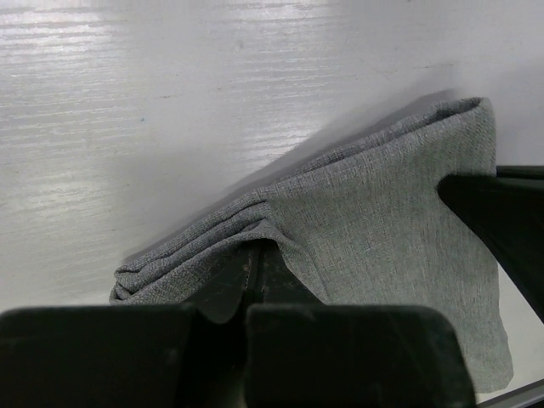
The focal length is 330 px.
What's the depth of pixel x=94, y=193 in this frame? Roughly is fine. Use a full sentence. Pixel x=94, y=193 sits 124 mm from the camera.
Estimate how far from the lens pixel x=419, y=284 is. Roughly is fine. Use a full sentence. The distance between the camera and pixel x=419, y=284 comes out to 189 mm.
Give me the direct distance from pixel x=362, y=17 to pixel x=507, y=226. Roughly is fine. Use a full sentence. From pixel x=362, y=17 to pixel x=507, y=226 it is 99 mm.
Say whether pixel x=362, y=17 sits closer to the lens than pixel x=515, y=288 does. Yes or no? Yes.
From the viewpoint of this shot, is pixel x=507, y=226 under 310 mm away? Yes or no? Yes.
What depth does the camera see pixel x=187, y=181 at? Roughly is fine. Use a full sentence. From where the picture was taken, pixel x=187, y=181 is about 132 mm away.
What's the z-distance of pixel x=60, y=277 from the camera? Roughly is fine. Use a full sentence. The distance between the lens and pixel x=60, y=277 is 135 mm.
